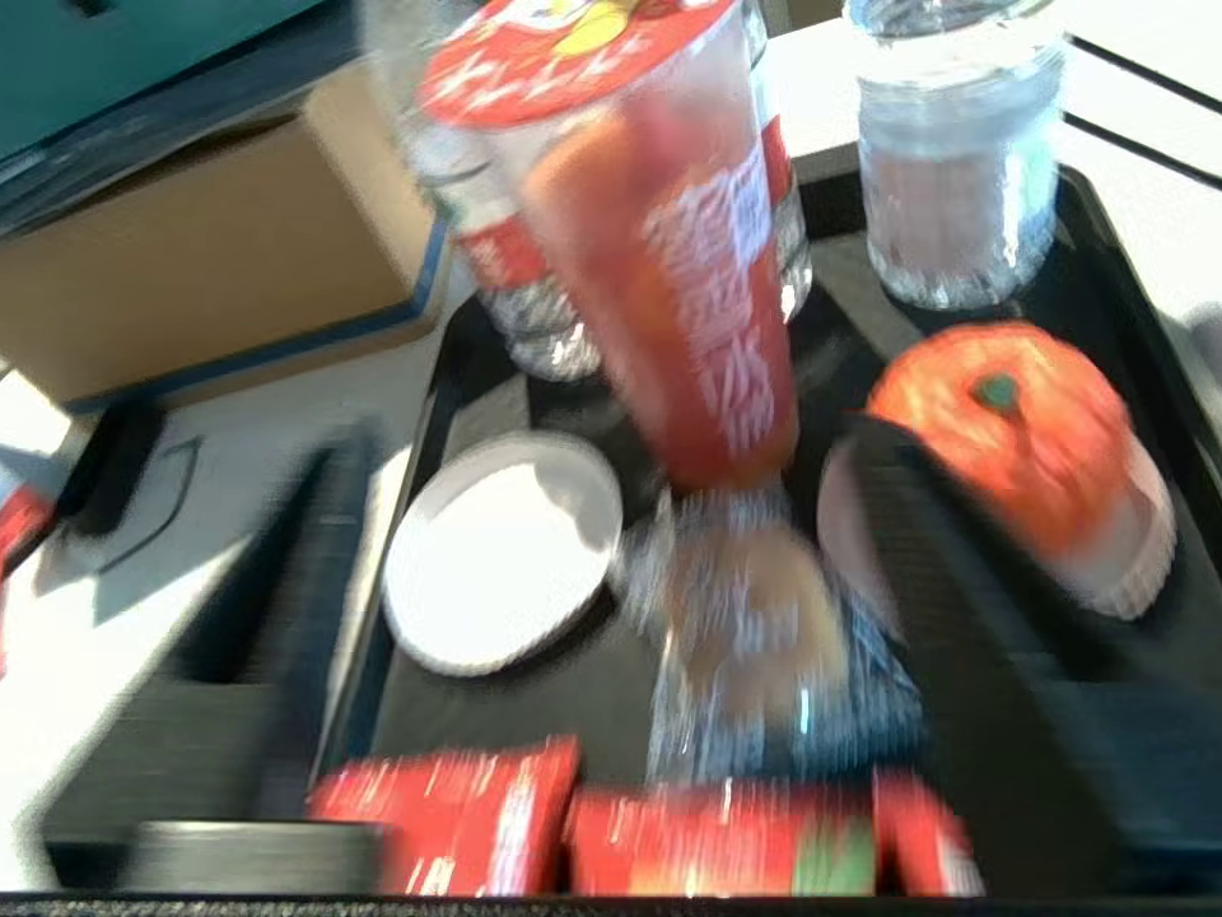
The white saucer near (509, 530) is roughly 4.5in across.
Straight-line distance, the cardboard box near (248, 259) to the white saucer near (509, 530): 8.7in.
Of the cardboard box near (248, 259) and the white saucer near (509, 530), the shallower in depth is the white saucer.
